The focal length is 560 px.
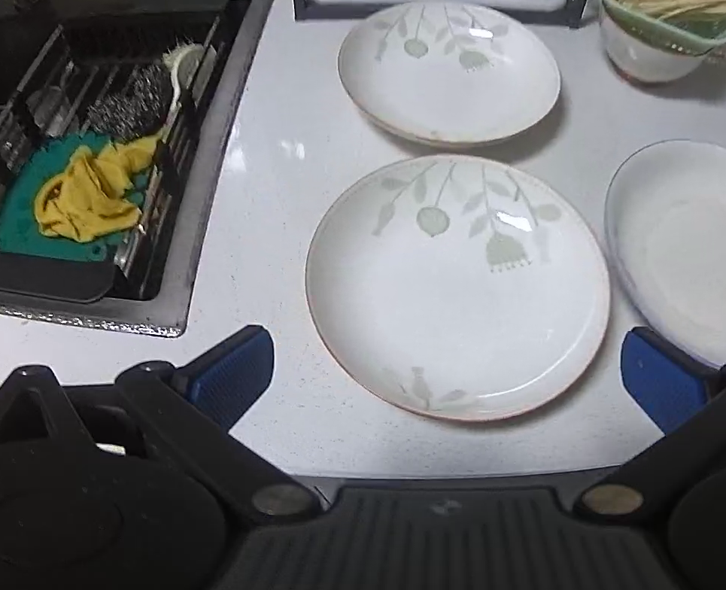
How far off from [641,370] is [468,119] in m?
0.355

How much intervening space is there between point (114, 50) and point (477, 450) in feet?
1.886

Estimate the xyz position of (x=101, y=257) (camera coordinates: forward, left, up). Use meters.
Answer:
(0.473, 0.238, 0.025)

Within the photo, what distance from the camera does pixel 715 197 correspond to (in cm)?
38.7

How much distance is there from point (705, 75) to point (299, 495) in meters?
0.597

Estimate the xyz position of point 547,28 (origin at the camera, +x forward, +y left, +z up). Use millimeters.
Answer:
(503, -182, 266)

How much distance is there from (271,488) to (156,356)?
30.6 cm

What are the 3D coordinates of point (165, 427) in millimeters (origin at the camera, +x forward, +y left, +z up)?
(82, 31, -21)

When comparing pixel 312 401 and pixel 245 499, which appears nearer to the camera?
pixel 245 499

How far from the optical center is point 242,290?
37.2 cm

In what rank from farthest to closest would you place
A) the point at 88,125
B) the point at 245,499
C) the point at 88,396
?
1. the point at 88,125
2. the point at 88,396
3. the point at 245,499

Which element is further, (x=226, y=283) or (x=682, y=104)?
(x=682, y=104)

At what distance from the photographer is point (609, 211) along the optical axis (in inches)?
14.06

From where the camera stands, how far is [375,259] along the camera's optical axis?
14.86 inches

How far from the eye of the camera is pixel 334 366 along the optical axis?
0.346 m

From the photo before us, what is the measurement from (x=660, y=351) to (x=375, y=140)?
13.74 inches

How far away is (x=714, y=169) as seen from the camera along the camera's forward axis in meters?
0.381

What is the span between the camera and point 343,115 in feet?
1.462

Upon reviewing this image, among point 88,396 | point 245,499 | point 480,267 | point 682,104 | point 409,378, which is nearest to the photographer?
point 245,499

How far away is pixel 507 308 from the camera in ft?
1.177

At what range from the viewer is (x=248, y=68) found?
1.564ft

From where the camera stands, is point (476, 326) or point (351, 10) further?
point (351, 10)

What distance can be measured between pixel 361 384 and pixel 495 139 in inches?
8.26
